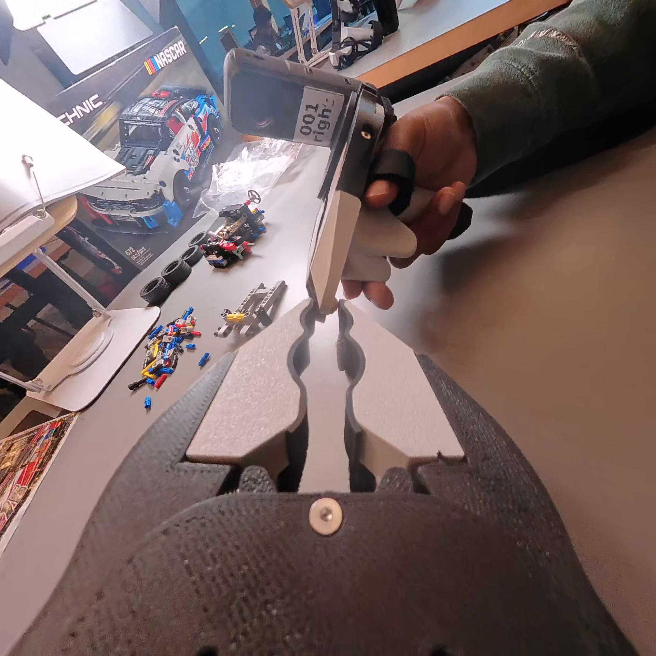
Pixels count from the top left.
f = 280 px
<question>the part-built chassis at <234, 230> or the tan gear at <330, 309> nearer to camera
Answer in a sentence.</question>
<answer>Between the part-built chassis at <234, 230> and the tan gear at <330, 309>, the lens is nearest to the tan gear.</answer>
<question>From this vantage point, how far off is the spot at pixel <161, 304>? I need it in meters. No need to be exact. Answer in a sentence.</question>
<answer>The distance between the lens and the spot at pixel <161, 304> is 0.44 meters.</answer>
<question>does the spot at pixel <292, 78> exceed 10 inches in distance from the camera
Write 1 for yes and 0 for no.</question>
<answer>0</answer>
